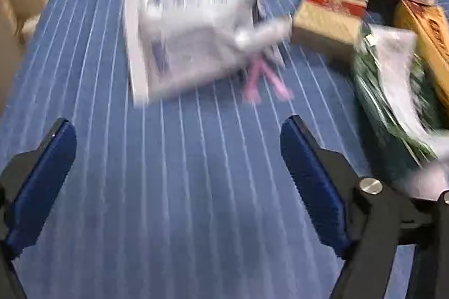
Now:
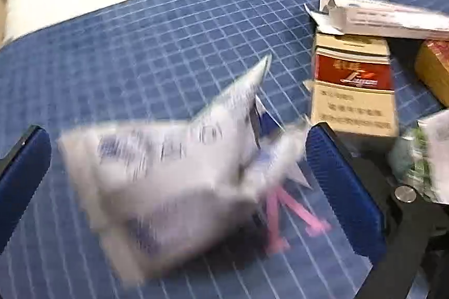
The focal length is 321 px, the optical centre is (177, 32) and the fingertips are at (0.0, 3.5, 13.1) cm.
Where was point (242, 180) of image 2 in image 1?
[236, 31]
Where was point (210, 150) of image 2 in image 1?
[217, 7]
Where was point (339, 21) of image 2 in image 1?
out of view
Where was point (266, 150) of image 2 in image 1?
[257, 25]
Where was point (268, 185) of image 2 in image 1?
[254, 45]
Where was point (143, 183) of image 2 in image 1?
[170, 18]
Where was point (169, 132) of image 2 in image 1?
out of view
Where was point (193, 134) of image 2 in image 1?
out of view
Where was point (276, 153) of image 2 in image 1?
[263, 28]
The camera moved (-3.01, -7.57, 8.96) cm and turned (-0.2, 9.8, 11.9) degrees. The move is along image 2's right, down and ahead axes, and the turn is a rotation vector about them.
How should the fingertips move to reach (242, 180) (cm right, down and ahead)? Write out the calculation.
Match in image 1: (236, 31)
Lens distortion: too large to triangulate
Depth ≈ 13.9 cm
Right of the camera ≈ 3.1 cm
Down from the camera ≈ 7.1 cm
Offset = (right, down, depth) - fingertips = (3.1, 7.1, 13.9) - (0.0, 3.5, 13.1) = (3.1, 3.6, 0.8) cm
Between the fingers? no
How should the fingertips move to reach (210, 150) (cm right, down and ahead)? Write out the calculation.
Match in image 1: (217, 7)
Lens distortion: small
With the camera's turn undone = (217, 7) rotated by (0.2, -9.8, -11.9) degrees = (156, 4)
Parallax in y = 4 - 150 = -146 px
Pixels from centre = 4 - 32 = -28 px
Depth = (focal length × move down - pixels from centre × move ahead) / parallax = (321 × (-7.57) - (-28) × 8.96) / (-146) = (-2429.97 - (-250.88)) / (-146) = -2179.09 / (-146) = 14.9 cm
Right of the camera ≈ 1.6 cm
Down from the camera ≈ 5.8 cm
Offset = (right, down, depth) - fingertips = (1.6, 5.8, 14.9) - (0.0, 3.5, 13.1) = (1.6, 2.3, 1.8) cm
Between the fingers? no
